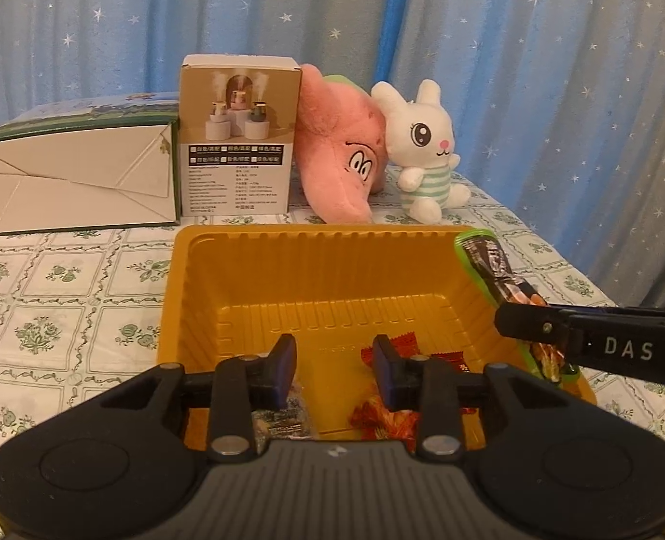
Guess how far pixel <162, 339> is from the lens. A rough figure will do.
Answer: That's 0.19 metres.
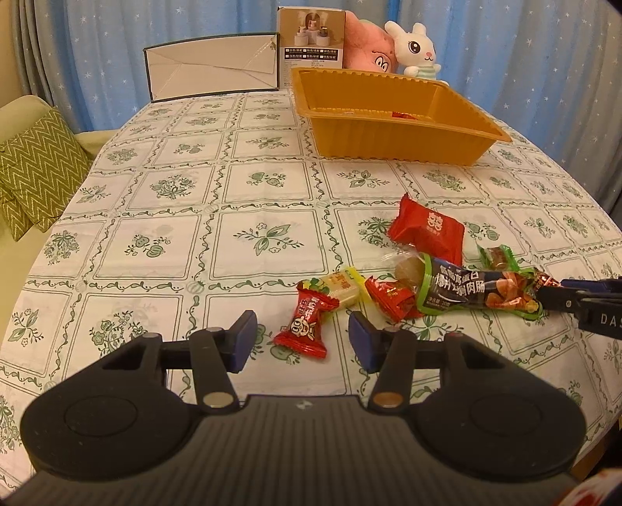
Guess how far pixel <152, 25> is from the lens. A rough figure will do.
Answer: That's 0.67 metres.
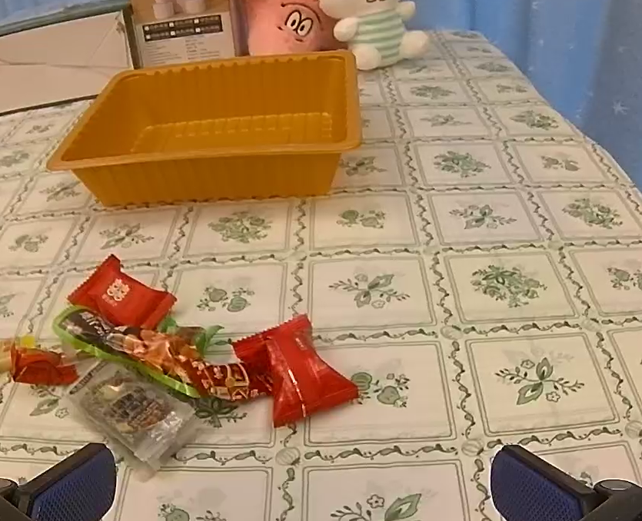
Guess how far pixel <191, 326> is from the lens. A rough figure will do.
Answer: That's 0.37 metres.
